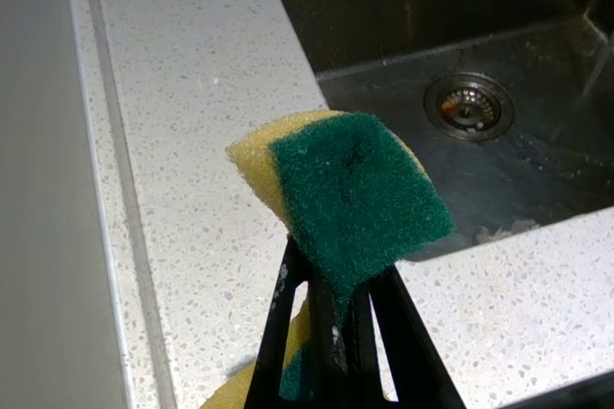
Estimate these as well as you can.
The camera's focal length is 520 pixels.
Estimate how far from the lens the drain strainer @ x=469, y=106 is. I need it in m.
~0.669 m
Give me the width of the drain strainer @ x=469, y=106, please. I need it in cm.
~11.5 cm
